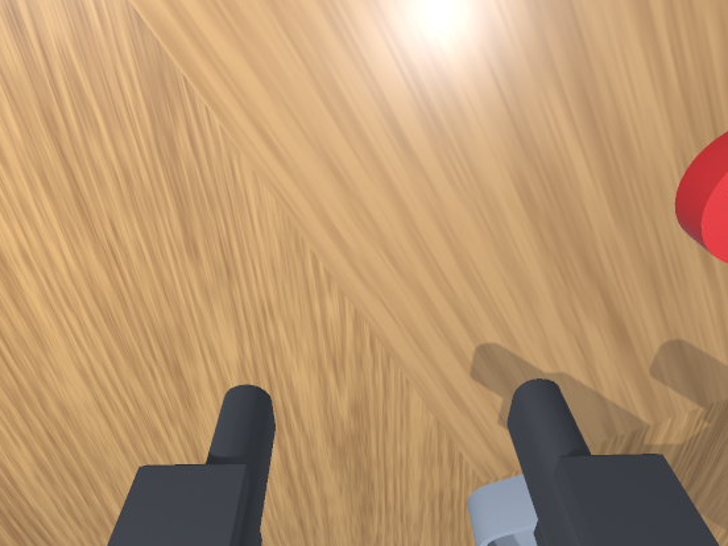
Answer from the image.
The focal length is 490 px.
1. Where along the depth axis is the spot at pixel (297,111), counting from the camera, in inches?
7.4 inches, roughly.
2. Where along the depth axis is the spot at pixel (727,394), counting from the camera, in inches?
10.9 inches, roughly.
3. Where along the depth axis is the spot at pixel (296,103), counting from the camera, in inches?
7.3 inches, roughly.
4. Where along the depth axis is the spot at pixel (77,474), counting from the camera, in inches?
12.1 inches, roughly.
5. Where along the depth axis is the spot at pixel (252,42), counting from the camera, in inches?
6.9 inches, roughly.
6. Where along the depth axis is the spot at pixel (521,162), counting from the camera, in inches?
7.9 inches, roughly.
